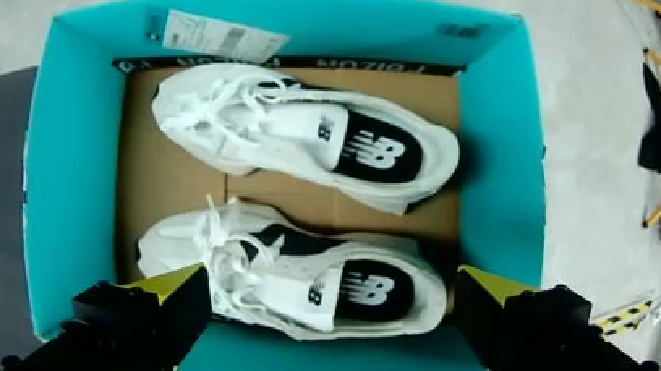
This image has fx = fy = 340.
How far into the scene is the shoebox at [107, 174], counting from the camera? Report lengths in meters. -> 0.32 meters.
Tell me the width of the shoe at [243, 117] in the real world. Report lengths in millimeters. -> 71 millimeters.
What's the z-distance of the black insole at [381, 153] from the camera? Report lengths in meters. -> 0.29 meters.
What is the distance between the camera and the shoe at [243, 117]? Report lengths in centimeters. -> 27 centimeters.
